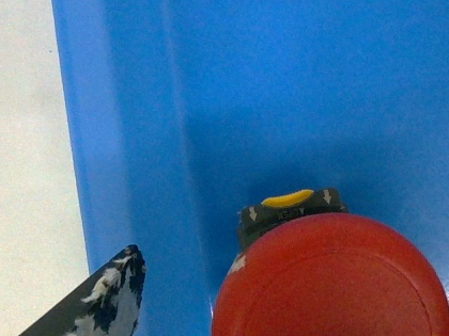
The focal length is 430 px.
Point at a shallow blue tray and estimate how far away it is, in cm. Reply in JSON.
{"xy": [364, 56], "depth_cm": 14.2}
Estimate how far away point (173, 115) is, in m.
0.133
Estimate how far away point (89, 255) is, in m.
0.110
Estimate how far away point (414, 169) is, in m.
0.139
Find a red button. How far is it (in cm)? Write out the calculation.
Pixel: (331, 313)
Opposite edges: (218, 297), (446, 297)
Size in the image = 446 − 218 = 228 px
Actual size ≈ 4.0 cm
Distance from the camera = focal length × actual size ÷ size in the image = 430 × 4.0 ÷ 228 = 7.5 cm
